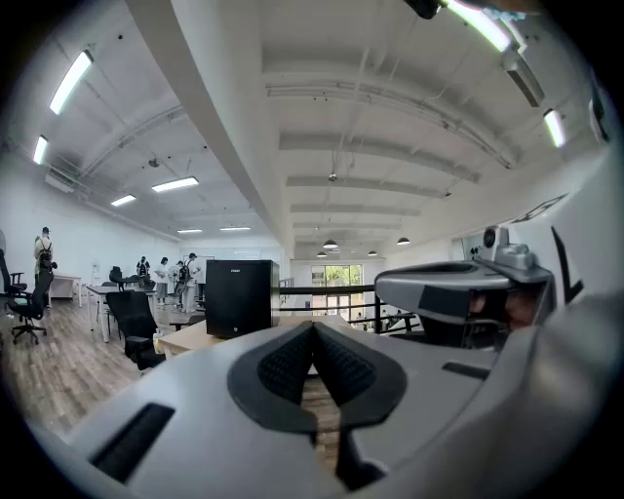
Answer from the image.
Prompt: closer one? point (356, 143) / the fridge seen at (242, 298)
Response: the fridge seen at (242, 298)

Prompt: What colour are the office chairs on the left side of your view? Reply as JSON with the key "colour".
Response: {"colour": "black"}

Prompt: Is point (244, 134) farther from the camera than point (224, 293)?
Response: yep

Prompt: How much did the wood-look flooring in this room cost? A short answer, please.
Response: Can't tell from the photo

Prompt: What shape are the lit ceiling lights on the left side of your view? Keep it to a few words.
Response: Long, thin rectangles

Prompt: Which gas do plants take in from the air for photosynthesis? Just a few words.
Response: Carbon dioxide

